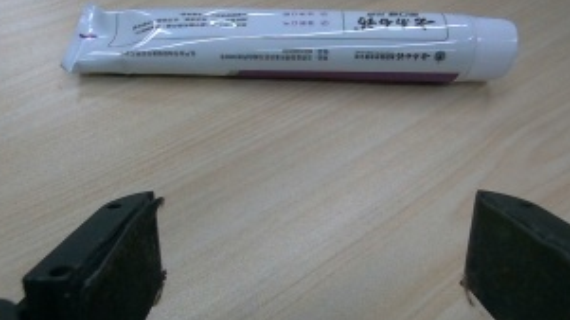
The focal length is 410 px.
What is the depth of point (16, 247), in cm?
13.4
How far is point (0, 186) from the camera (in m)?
0.147
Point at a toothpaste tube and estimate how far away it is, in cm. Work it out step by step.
Location: (288, 44)
Edge pixels: (73, 37), (518, 49)
Apparent span = √((518 - 73)² + (49 - 37)²) = 445 px
Actual span ≈ 20.1 cm
Depth = focal length × actual span / apparent span = 410 × 20.1 / 445 = 18.5 cm
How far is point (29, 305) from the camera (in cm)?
6.3
